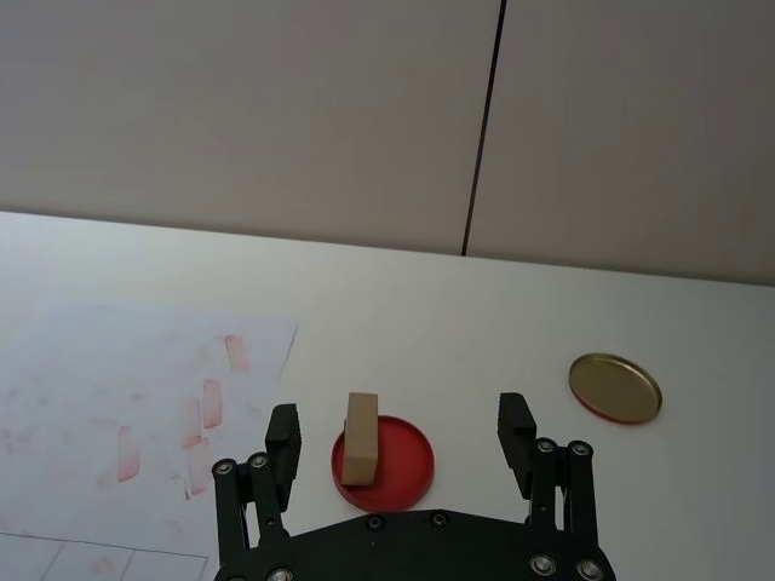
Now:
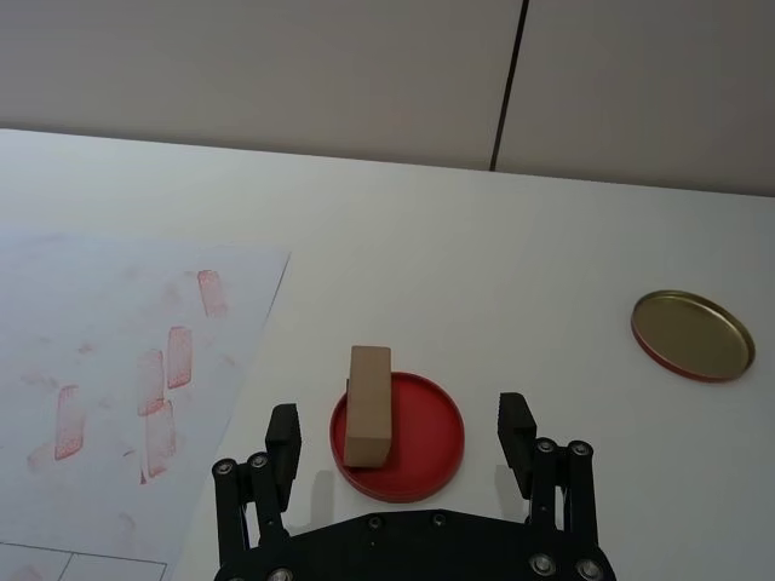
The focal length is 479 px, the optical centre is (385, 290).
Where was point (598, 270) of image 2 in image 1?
[545, 337]
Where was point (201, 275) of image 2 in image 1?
[227, 339]
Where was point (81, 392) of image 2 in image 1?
[136, 430]
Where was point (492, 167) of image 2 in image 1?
[463, 252]
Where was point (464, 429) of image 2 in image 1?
[434, 459]
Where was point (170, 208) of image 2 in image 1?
[201, 285]
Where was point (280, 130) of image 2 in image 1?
[291, 221]
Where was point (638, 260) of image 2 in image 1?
[577, 329]
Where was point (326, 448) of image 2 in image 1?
[328, 473]
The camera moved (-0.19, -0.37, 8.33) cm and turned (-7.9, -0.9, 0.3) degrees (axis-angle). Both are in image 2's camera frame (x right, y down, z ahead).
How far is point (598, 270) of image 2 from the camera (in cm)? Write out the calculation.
Same point in image 1: (545, 337)
Lens distortion: small
With the camera's turn undone = (545, 337) rotated by (7.9, 0.9, -0.3) degrees = (553, 270)
Shift in x = 553 - 598 = -45 px
Pixels from centre = 553 - 385 = 168 px
Depth = (focal length * move right - pixels from centre * move ahead) / shift = (479 * (-0.19) - 168 * 8.33) / (-45) = (-91.01 - 1399.44) / (-45) = -1490.45 / (-45) = 33.1 cm
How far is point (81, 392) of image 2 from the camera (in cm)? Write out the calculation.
Same point in image 1: (136, 430)
Lens distortion: small
With the camera's turn undone = (136, 430) rotated by (7.9, 0.9, -0.3) degrees = (153, 361)
Shift in x = 153 - 81 = 72 px
Pixels from centre = 153 - 385 = -232 px
Depth = (focal length * move right - pixels from centre * move ahead) / shift = (479 * (-0.19) - (-232) * 8.33) / 72 = (-91.01 - (-1932.56)) / 72 = 1841.55 / 72 = 25.6 cm
